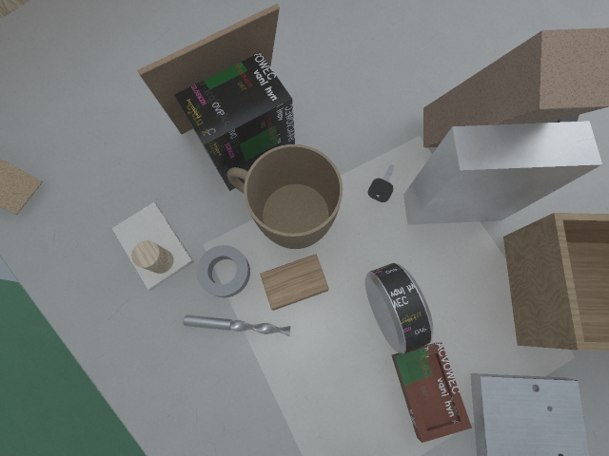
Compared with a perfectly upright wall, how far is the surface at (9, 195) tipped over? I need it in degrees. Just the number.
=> 51
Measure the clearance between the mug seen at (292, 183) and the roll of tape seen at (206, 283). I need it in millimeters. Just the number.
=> 33
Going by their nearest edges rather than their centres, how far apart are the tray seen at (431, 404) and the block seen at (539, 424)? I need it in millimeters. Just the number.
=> 10
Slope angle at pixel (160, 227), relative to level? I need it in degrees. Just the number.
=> 0
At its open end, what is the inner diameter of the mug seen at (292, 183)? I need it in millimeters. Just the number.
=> 91
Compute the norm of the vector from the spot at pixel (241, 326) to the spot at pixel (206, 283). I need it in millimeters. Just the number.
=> 60
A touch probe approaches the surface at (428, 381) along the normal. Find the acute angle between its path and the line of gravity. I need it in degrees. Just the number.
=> 0
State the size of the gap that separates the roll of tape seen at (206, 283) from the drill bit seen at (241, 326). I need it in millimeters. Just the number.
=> 23
